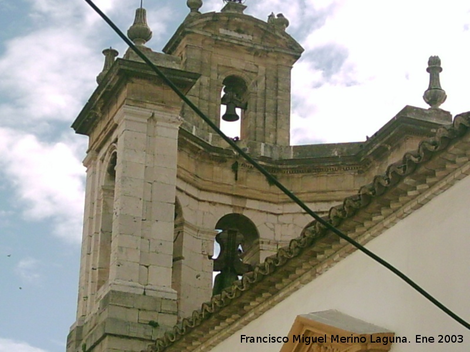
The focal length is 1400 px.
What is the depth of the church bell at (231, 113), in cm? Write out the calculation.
Opposite edges: (230, 101), (230, 122)
Real span ≈ 29.1 cm
Span in pixels = 122 − 101 = 21 px
Distance from the camera = focal length × real span / span in pixels = 1400 × 29.1 / 21 = 1940.0 cm
